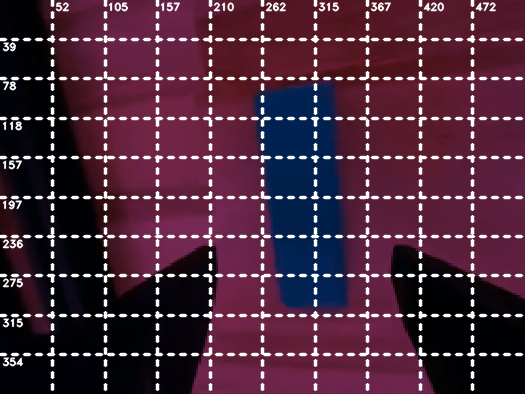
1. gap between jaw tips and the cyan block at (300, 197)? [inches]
1.1 inches
